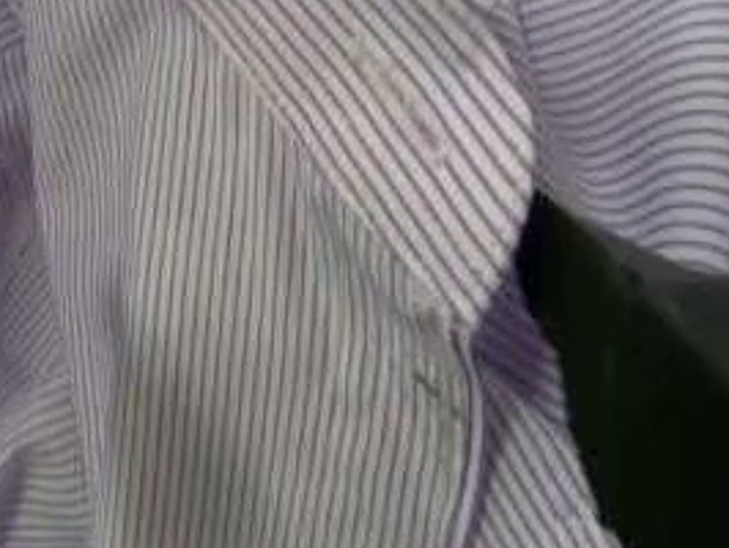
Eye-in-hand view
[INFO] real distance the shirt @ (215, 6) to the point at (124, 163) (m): 0.028
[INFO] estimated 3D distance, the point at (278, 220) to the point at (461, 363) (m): 0.034
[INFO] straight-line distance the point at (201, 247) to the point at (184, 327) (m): 0.011
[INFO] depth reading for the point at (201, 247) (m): 0.151
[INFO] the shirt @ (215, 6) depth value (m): 0.147
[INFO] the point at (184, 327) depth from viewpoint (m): 0.151
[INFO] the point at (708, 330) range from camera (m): 0.113
